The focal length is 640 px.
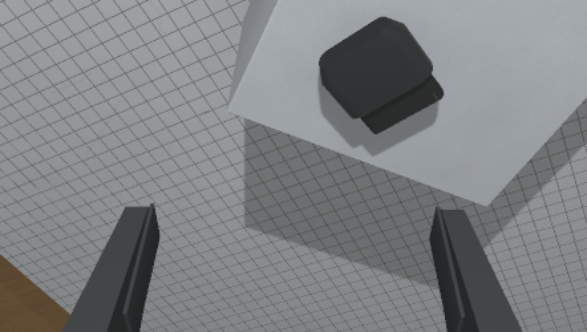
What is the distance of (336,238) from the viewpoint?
40.0cm

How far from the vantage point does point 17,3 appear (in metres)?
0.301

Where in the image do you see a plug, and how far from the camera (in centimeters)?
(380, 75), 21.6 centimeters

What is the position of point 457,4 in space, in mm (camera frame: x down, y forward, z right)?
(-53, 212, 54)

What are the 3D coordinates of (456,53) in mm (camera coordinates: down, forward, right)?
(-39, 224, 57)

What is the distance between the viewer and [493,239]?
0.396 m

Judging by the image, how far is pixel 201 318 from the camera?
1.506 feet

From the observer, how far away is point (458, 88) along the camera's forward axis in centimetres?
23.3

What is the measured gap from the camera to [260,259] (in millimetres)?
415

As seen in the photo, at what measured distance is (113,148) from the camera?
0.357 meters

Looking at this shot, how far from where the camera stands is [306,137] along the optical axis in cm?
25.1
